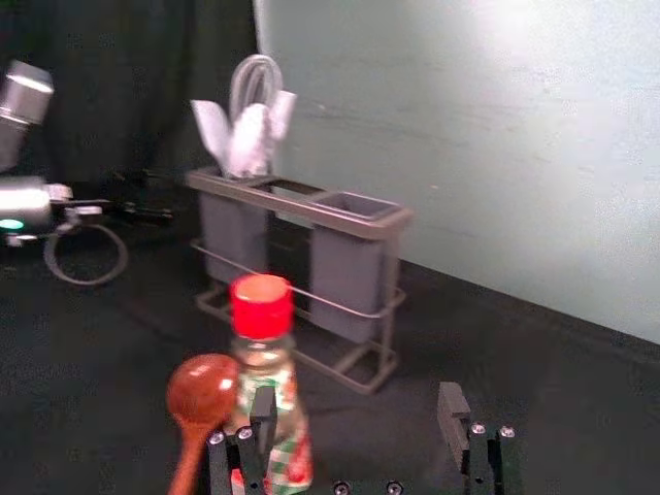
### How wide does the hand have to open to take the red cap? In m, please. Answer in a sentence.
To grasp the red cap, the gripper must open about 0.031m.

